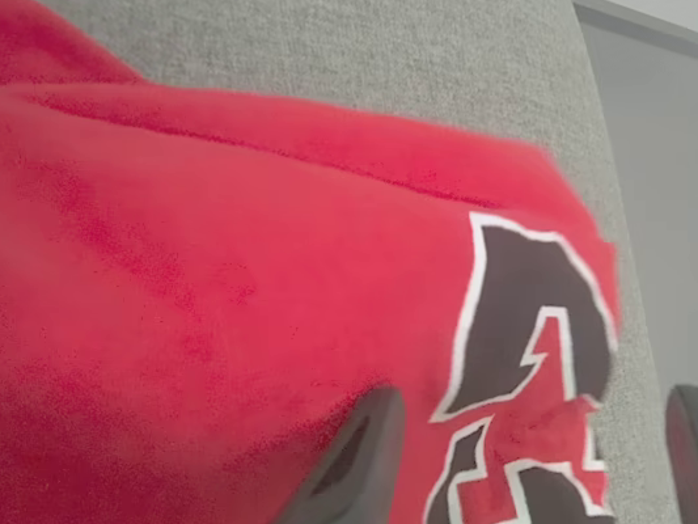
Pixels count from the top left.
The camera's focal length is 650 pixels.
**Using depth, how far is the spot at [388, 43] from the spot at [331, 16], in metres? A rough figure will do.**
0.02 m

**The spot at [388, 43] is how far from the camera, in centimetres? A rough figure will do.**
23 cm

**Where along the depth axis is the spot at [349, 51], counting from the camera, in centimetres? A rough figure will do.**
23 cm

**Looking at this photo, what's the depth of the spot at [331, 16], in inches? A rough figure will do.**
9 in

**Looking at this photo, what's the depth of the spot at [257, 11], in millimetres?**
221 mm

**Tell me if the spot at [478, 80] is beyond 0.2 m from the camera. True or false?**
true

